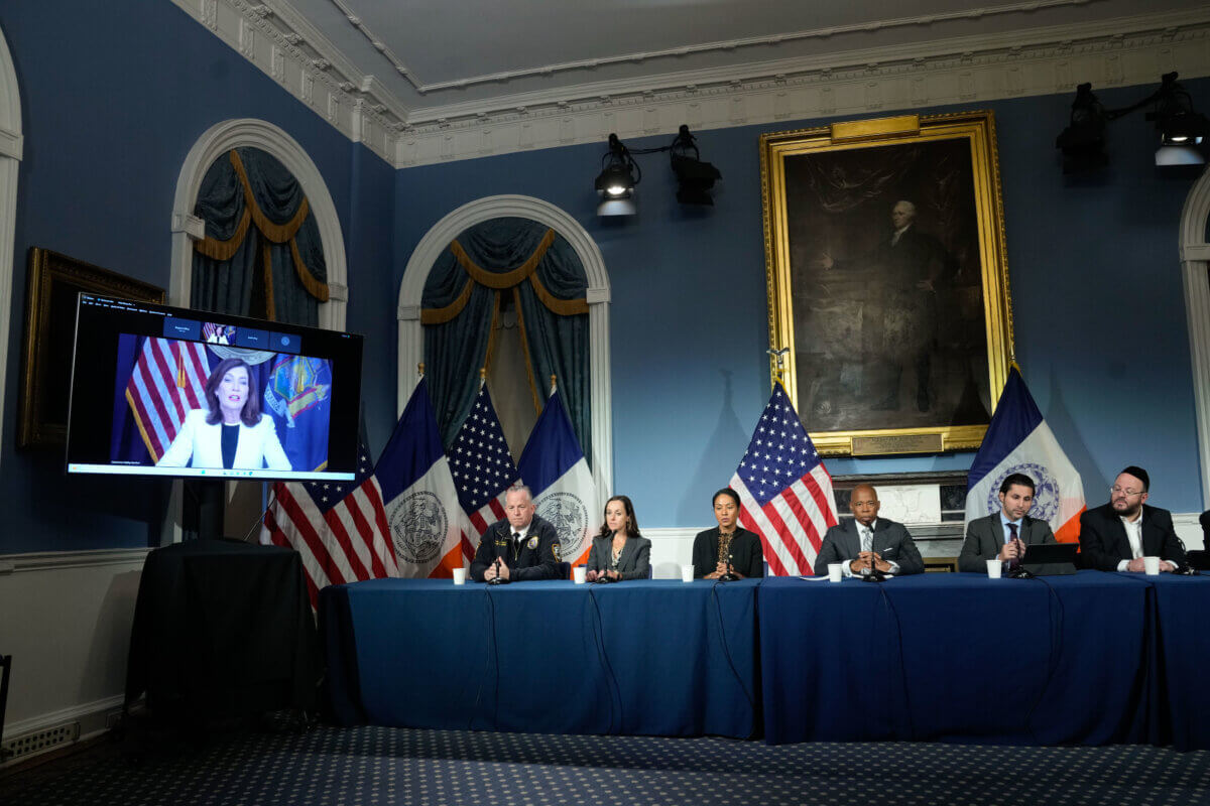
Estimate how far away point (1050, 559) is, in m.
4.281
